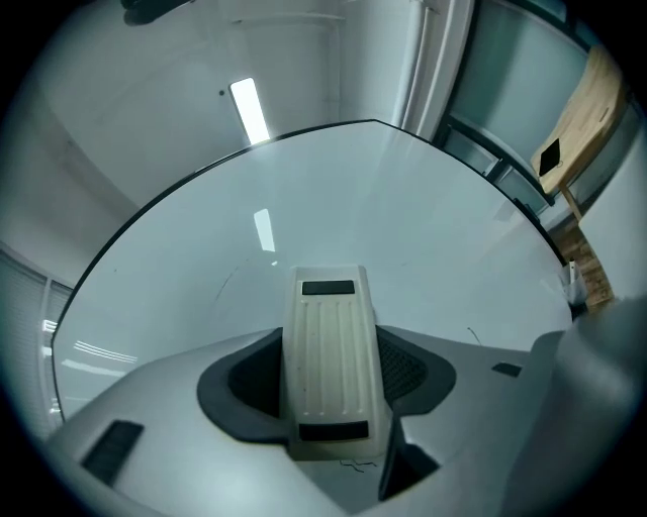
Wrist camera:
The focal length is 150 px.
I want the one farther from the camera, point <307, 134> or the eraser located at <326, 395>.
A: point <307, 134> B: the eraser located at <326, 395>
A
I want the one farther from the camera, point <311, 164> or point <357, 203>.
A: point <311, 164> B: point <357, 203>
A
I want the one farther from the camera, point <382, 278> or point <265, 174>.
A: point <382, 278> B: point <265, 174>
B
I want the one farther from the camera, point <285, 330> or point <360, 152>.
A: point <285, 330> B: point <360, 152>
B
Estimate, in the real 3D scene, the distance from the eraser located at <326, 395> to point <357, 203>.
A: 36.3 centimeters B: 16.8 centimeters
B
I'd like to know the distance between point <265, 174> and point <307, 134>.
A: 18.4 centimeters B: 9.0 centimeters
A
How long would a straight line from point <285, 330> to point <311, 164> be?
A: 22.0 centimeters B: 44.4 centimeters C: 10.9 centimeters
A
